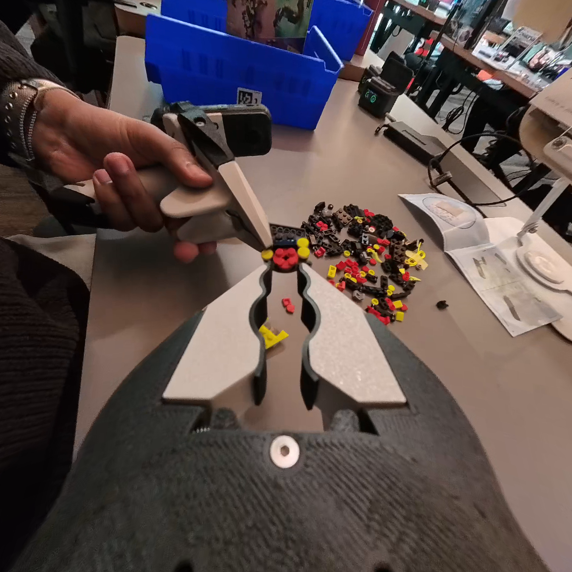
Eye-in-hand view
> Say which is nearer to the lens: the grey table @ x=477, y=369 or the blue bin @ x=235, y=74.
the grey table
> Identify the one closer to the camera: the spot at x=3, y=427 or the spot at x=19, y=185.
the spot at x=3, y=427
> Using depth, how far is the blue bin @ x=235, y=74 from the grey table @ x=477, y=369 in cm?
about 51.2 centimeters
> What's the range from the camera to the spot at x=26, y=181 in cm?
about 109.6 centimeters
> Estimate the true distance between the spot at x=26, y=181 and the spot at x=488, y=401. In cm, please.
about 173.2 centimeters
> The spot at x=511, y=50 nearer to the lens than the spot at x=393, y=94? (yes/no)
no
